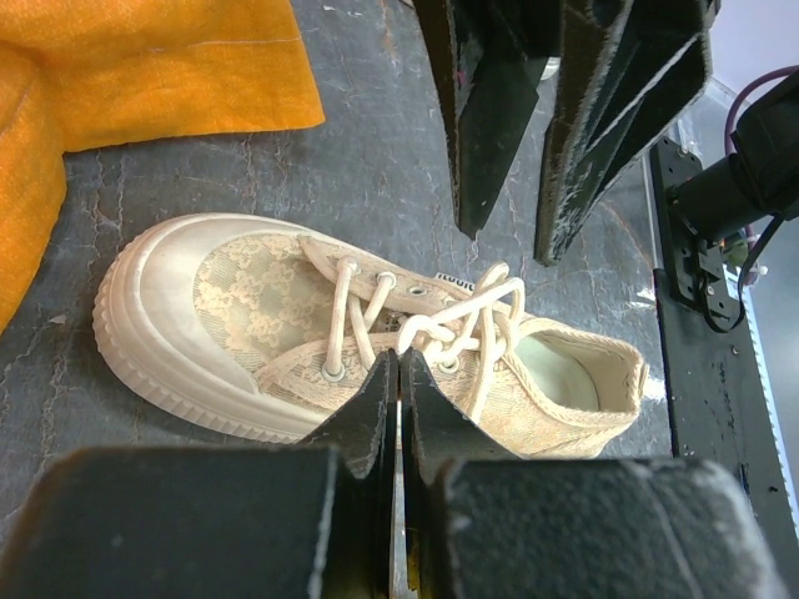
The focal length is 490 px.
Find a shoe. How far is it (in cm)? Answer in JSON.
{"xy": [231, 318], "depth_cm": 19.3}
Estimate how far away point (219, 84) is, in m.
0.238
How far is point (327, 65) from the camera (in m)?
0.337
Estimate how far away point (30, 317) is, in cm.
20.0
